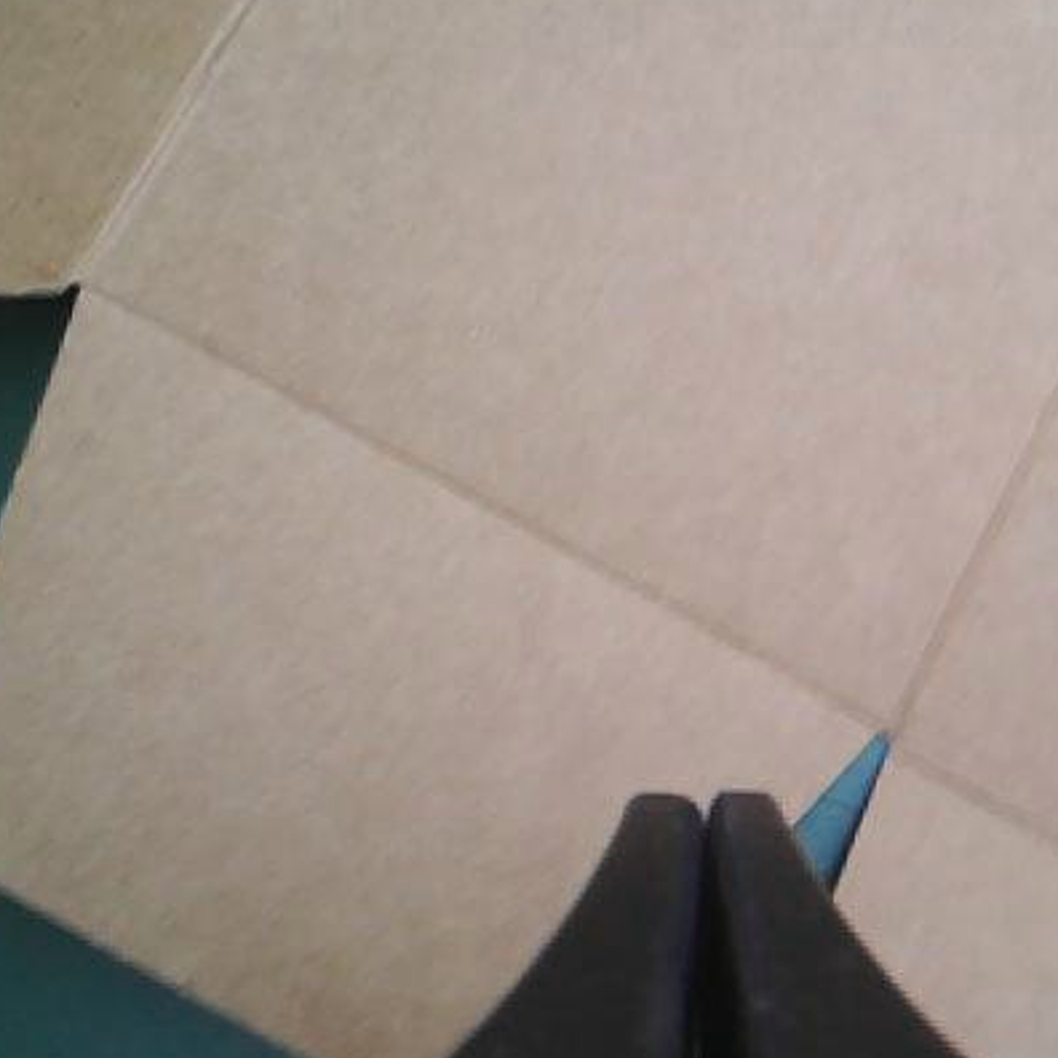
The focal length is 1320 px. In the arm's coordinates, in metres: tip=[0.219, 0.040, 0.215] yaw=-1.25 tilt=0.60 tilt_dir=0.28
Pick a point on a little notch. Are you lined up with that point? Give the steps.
Little notch: pixel (845, 789)
Where the gripper would land, going straight down: (668, 873)
Offset right in the image ≈ 0.034 m
Offset up in the image ≈ 0.016 m
Image right, in the arm's axes = (cos(yaw), sin(yaw)) = (cos(-1.25), sin(-1.25)) = (0.315, -0.949)
Image up, in the arm's axes = (-sin(yaw), cos(yaw)) = (0.949, 0.315)
Move = offset right × image right + offset up × image up = 0.034 × (0.315, -0.949) + 0.016 × (0.949, 0.315) = (0.026, -0.027) m
New position = tip + move = (0.219, 0.040) + (0.026, -0.027) = (0.245, 0.013) m
Distance to move = √(0.026² + (-0.027)²) = 0.037 m
Lined up (within 0.02 m)? 0.037 ≥ 0.02, so no
